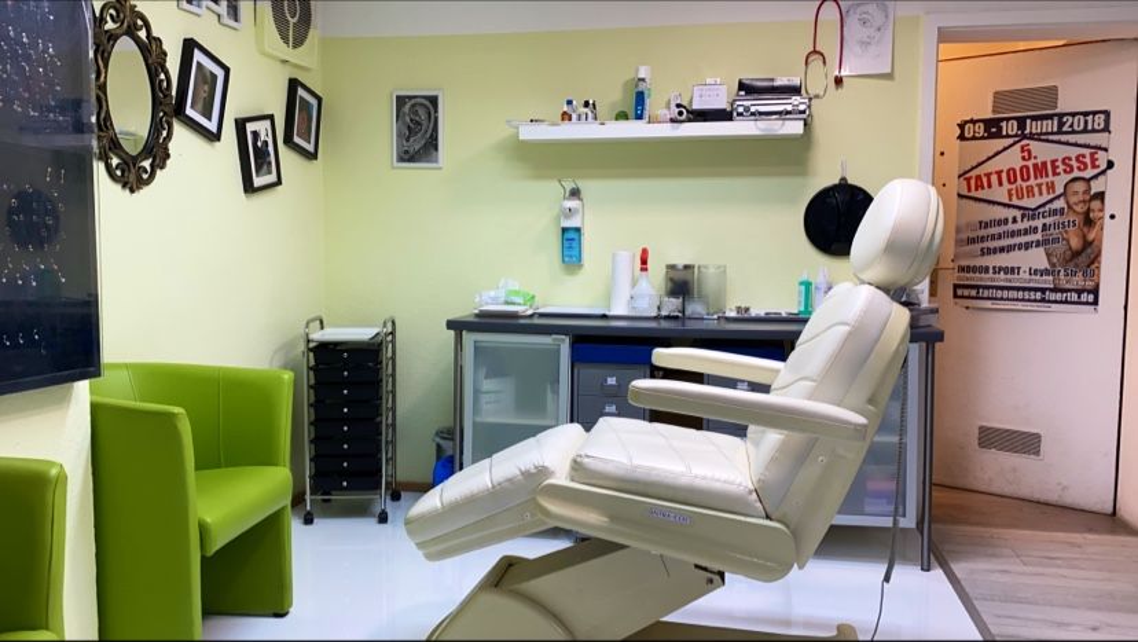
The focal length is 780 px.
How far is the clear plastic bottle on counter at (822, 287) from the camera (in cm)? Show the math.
Endpoints: (823, 265), (820, 305)
Physical span ≈ 17.7 cm
Apparent span = √((823 - 820)² + (305 - 265)²) = 40 px
Distance from the camera = focal length · physical span / apparent span = 780 · 17.7 / 40 = 345.1 cm
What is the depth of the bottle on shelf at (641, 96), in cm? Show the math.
Endpoints: (643, 65), (639, 121)
Physical span ≈ 25.4 cm
Apparent span = √((643 - 639)² + (121 - 65)²) = 56 px
Distance from the camera = focal length · physical span / apparent span = 780 · 25.4 / 56 = 353.8 cm
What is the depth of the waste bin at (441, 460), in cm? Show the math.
Endpoints: (444, 426), (441, 482)
Physical span ≈ 27.0 cm
Apparent span = √((444 - 441)² + (482 - 426)²) = 56 px
Distance from the camera = focal length · physical span / apparent span = 780 · 27.0 / 56 = 376.1 cm
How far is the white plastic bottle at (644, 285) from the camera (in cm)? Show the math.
Endpoints: (646, 246), (639, 315)
Physical span ≈ 32.0 cm
Apparent span = √((646 - 639)² + (315 - 246)²) = 69 px
Distance from the camera = focal length · physical span / apparent span = 780 · 32.0 / 69 = 361.7 cm
